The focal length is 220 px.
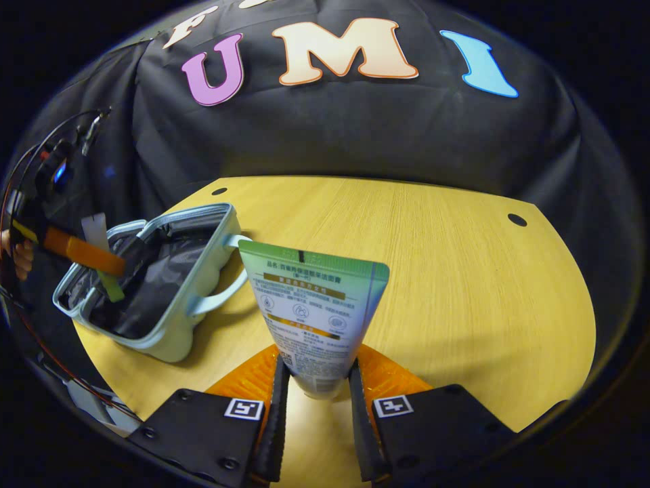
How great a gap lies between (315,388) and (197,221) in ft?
1.307

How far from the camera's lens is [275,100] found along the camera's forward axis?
475mm

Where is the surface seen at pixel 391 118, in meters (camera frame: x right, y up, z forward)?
(0.172, 0.365, 0.454)

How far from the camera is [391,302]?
0.901 ft

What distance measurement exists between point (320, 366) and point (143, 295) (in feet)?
1.201

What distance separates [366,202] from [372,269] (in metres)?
0.457

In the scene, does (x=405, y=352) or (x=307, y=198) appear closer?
(x=405, y=352)

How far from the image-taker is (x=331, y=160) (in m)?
0.589

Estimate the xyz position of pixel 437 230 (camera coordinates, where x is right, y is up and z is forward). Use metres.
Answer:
(0.224, 0.031, 0.392)

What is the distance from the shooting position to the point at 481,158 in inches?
17.46

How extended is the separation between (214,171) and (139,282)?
0.568m

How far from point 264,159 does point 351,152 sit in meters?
0.275

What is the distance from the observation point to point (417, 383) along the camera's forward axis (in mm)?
76

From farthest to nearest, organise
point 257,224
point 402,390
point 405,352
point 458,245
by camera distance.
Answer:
point 257,224 > point 458,245 > point 405,352 > point 402,390

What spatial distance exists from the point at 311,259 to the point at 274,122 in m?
0.630

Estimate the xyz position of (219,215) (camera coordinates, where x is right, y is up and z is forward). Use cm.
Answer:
(-19.7, 6.3, 37.2)

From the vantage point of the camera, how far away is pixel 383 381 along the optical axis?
0.084 m

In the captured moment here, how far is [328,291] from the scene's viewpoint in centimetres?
7.0

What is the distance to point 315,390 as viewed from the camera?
0.360 feet

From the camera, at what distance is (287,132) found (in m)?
0.547

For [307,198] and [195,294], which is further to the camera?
[307,198]

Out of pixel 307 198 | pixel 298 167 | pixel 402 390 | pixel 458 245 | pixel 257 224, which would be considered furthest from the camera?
pixel 298 167

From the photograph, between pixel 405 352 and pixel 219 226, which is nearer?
pixel 405 352
